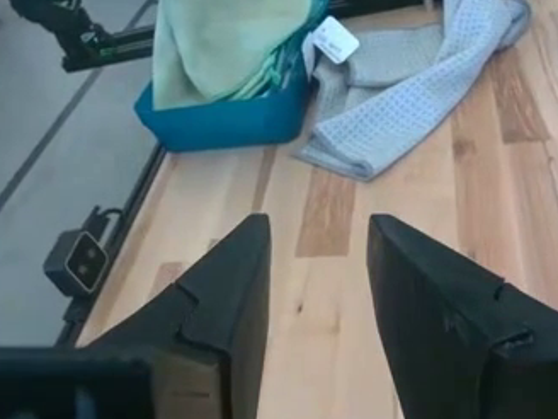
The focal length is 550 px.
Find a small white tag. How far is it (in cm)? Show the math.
Pixel: (334, 40)
Opposite edges: (319, 25), (349, 55)
Apparent size = sqrt((349 - 319)^2 + (55 - 25)^2) = 42 px
Real size ≈ 4.8 cm
Depth = focal length * real size / apparent size = 550 * 4.8 / 42 = 62.9 cm
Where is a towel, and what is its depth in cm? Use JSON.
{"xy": [390, 94], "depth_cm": 54.6}
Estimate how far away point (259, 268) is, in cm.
8.1
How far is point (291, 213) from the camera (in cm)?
51.0
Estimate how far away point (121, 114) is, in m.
2.597
